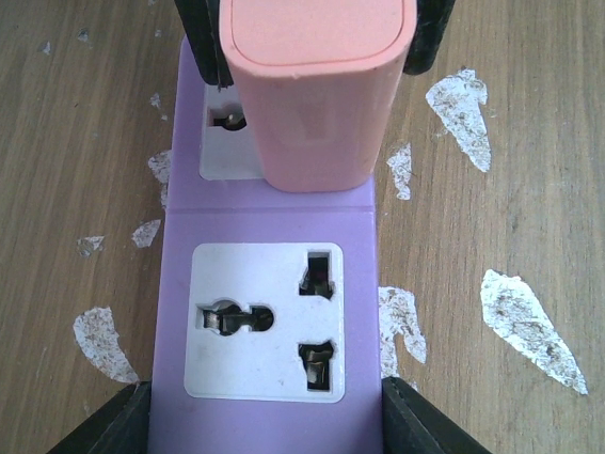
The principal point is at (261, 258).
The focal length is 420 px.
Question: quick one: x, y, z of the pink plug from the camera in centimetres? axes x right, y up, z backward.
Answer: [0.8, 2.7, -5.7]

Question: What is the 3D position of the socket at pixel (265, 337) relative to the camera, given as x, y, z in centimetres with axes x right, y up, z backward?
Answer: [0.1, -1.6, -8.8]

